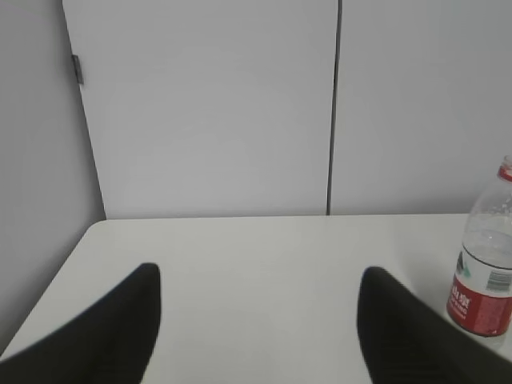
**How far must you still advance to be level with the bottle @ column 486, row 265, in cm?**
22.2 centimetres along the approach axis.

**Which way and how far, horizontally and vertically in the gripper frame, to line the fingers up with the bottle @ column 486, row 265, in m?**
It's 0.213 metres to the right and 0.135 metres down in the gripper's frame.

